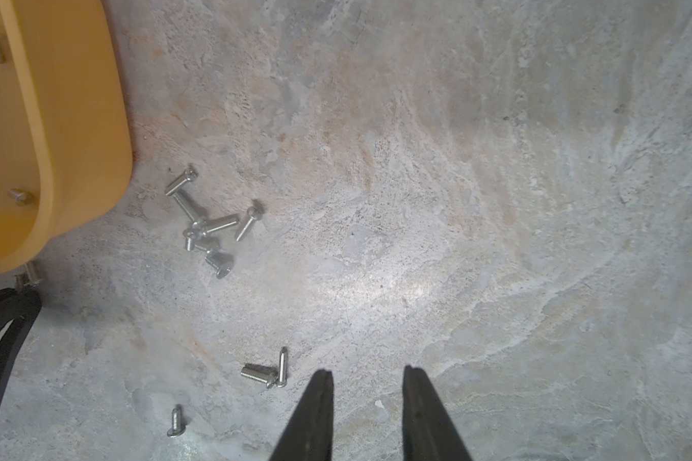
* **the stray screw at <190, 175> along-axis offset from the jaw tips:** 0.13 m
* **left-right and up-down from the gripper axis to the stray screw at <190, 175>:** left 0.11 m and up 0.00 m
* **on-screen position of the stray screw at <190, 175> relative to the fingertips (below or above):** above
